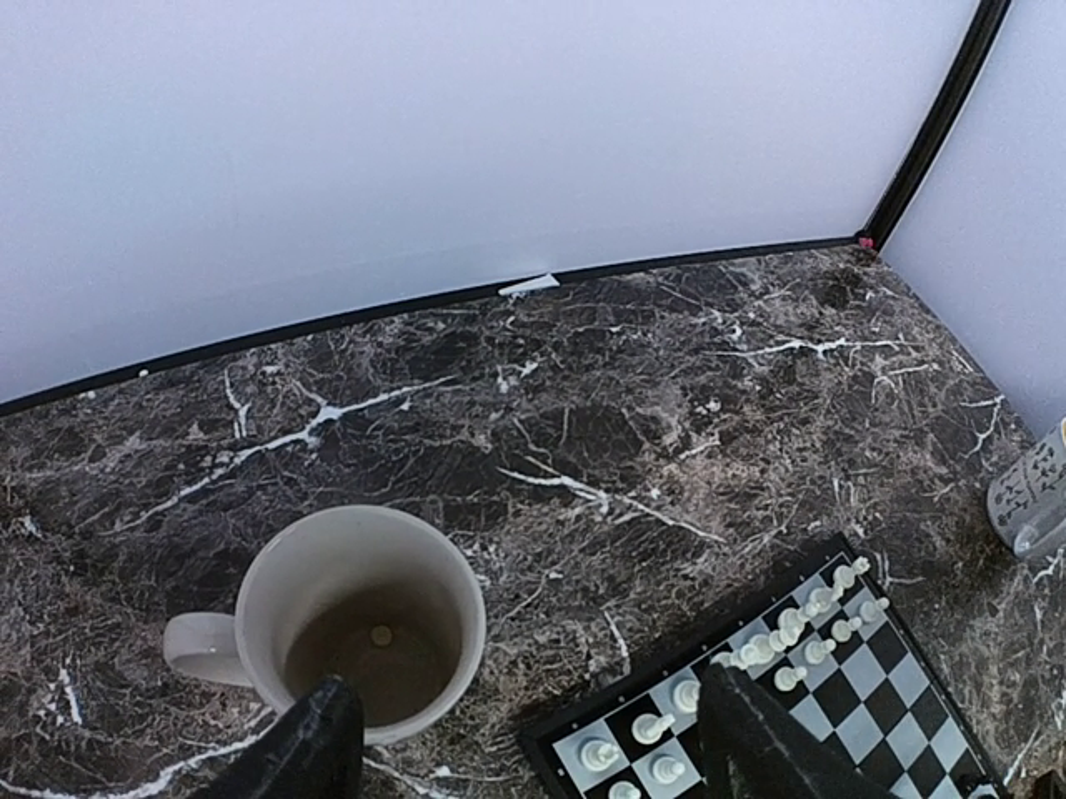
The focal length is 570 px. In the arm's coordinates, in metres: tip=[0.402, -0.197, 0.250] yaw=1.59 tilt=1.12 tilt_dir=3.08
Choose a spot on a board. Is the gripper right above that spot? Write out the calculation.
Board: at (875, 703)
Where the gripper would land: (464, 771)
Gap right in the picture ≈ 0.270 m
Gap up in the picture ≈ 0.016 m
Picture right, in the arm's axes = (cos(yaw), sin(yaw)) = (cos(1.59), sin(1.59)) = (-0.019, 1.000)
Picture up, in the arm's axes = (-sin(yaw), cos(yaw)) = (-1.000, -0.019)
Move = gap right × picture right + gap up × picture up = 0.270 × (-0.019, 1.000) + 0.016 × (-1.000, -0.019) = (-0.021, 0.270) m
Target = tip + move = (0.402, -0.197) + (-0.021, 0.270) = (0.381, 0.073) m
Length of the move = √((-0.021)² + 0.270²) = 0.271 m
Lined up (within 0.02 m)? 0.271 ≥ 0.02, so no
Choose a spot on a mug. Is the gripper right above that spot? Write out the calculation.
Mug: at (360, 595)
Where the gripper would land: (464, 771)
Gap right in the picture ≈ -0.058 m
Gap up in the picture ≈ 0.081 m
Picture right, in the arm's axes = (cos(yaw), sin(yaw)) = (cos(1.59), sin(1.59)) = (-0.019, 1.000)
Picture up, in the arm's axes = (-sin(yaw), cos(yaw)) = (-1.000, -0.019)
Move = gap right × picture right + gap up × picture up = -0.058 × (-0.019, 1.000) + 0.081 × (-1.000, -0.019) = (-0.080, -0.060) m
Target = tip + move = (0.402, -0.197) + (-0.080, -0.060) = (0.322, -0.257) m
Length of the move = √((-0.080)² + (-0.060)²) = 0.100 m
Lined up (within 0.02 m)? 0.100 ≥ 0.02, so no
